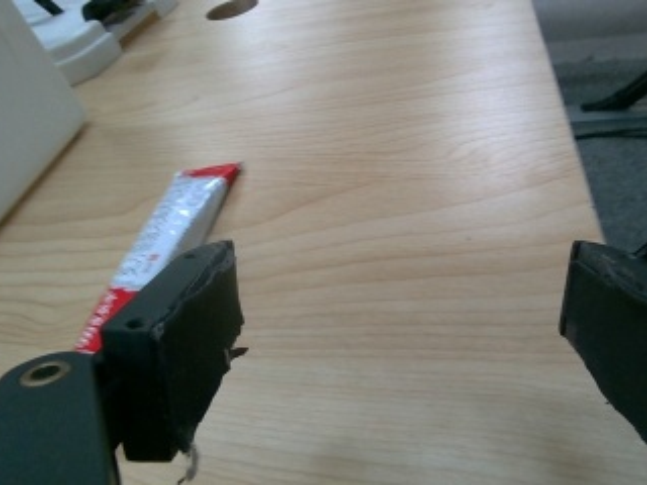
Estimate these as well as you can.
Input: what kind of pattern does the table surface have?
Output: Light wood grain
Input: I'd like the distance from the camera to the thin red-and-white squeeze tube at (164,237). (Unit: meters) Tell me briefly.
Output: Around 0.178 metres.
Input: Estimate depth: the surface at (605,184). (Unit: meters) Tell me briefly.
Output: Around 0.933 metres.
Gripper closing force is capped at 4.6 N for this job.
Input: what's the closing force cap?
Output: 4.6 N
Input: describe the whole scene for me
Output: A light wooden table fills most of the view, with the two dark gripper fingers at the lower left and right. A slim red and silver-white packet lies on the left side of the table. White objects sit at the upper left, and there's a round hole near the table's far side.
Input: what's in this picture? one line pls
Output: A gripper's black fingers over a light wood table with a slim red and silver-white packet on the left.
